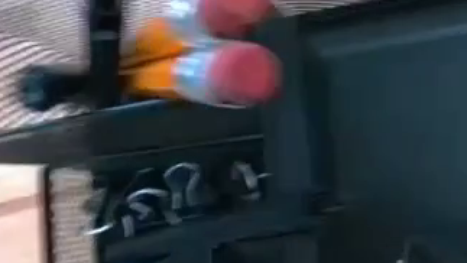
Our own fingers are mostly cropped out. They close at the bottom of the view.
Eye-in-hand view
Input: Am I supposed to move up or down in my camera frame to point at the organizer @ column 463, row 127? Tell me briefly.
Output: Up, toward the organizer @ column 463, row 127.
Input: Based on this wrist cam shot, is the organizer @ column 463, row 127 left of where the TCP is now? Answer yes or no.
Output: no
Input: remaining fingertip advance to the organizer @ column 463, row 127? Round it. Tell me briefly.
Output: Approx. 7 cm.
